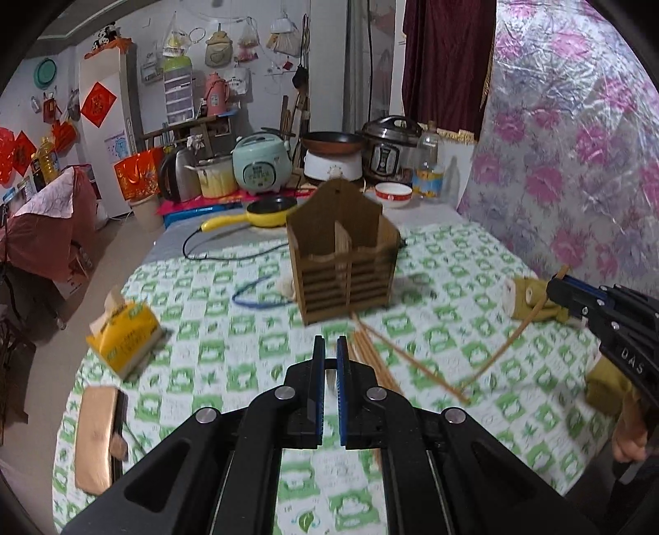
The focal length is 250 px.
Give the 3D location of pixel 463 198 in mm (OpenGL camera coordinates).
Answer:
(465, 289, -769)

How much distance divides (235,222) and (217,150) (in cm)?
162.7

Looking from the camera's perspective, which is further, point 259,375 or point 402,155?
point 402,155

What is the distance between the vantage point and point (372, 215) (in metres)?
0.365

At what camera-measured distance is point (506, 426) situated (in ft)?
0.721

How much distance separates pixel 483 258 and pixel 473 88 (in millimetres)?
526

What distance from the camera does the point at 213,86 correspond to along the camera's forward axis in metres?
1.335

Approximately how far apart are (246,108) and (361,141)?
5.591ft

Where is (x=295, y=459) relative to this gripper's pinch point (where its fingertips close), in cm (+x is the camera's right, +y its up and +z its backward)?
(-3.7, -15.4, -8.6)

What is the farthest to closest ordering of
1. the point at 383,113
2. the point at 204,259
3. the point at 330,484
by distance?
the point at 383,113 > the point at 204,259 > the point at 330,484

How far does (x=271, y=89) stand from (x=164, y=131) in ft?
3.301

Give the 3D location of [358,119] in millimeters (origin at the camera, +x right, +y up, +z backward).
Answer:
(258, 1508, -2019)

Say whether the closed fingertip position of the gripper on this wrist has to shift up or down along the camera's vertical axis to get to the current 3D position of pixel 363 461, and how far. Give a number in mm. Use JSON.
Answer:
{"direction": "down", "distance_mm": 155}

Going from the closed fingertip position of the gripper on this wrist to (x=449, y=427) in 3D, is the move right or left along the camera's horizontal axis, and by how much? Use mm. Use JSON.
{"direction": "right", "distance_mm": 34}

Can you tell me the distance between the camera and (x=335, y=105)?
72.97 inches

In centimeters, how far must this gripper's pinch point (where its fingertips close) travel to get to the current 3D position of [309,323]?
25.3

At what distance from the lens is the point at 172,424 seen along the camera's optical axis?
0.229 metres

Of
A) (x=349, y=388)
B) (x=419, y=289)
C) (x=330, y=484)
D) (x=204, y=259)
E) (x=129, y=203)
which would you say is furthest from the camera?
(x=129, y=203)

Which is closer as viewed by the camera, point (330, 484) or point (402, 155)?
point (330, 484)

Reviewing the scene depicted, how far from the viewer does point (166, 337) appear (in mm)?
342

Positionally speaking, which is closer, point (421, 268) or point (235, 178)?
point (421, 268)

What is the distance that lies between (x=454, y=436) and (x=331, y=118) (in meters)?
2.399

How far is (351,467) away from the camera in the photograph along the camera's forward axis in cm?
21.0

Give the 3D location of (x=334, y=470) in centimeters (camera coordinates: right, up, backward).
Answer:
(0.4, -19.6, -20.7)

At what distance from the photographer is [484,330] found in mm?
352

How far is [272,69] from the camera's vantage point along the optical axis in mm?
1614

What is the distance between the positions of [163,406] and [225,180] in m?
0.827
